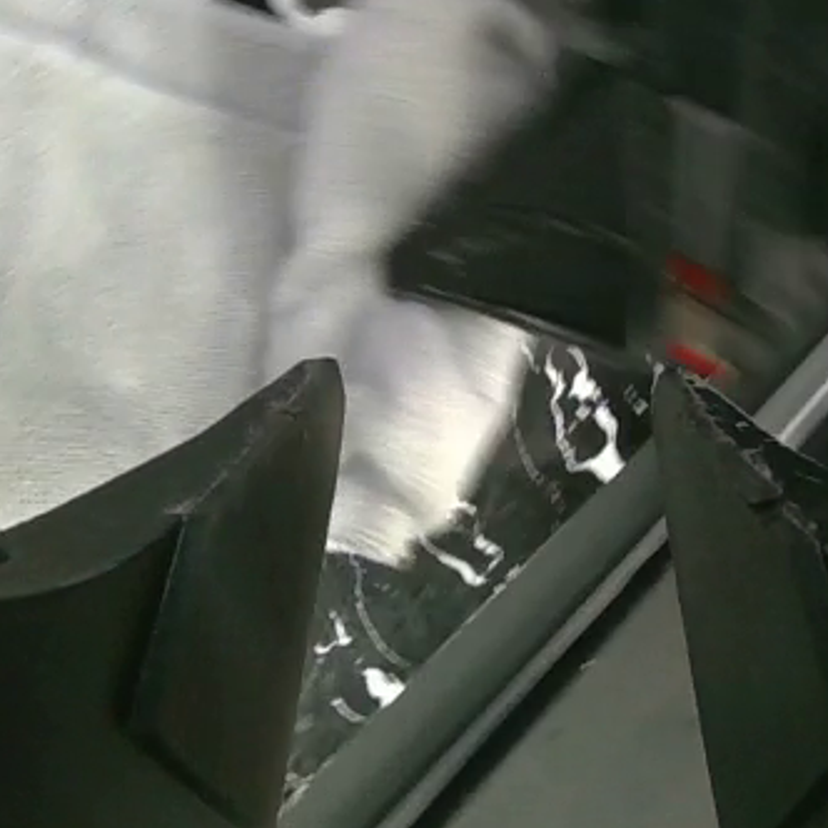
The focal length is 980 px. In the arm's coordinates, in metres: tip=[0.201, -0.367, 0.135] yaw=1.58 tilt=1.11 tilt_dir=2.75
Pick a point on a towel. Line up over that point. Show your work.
Towel: at (43, 200)
Going straight down, the gripper lands at: (180, 384)
Offset right in the picture ≈ -0.036 m
Offset up in the picture ≈ 0.044 m
Picture right, in the arm's axes = (cos(yaw), sin(yaw)) = (cos(1.58), sin(1.58)) = (-0.009, 1.000)
Picture up, in the arm's axes = (-sin(yaw), cos(yaw)) = (-1.000, -0.009)
Move = offset right · picture right + offset up · picture up = -0.036 · (-0.009, 1.000) + 0.044 · (-1.000, -0.009) = (-0.044, -0.036) m
Target = tip + move = (0.201, -0.367) + (-0.044, -0.036) = (0.157, -0.403) m
Distance to move = √((-0.044)² + (-0.036)²) = 0.057 m
Already lined up (within 0.02 m)? 0.057 ≥ 0.02, so no
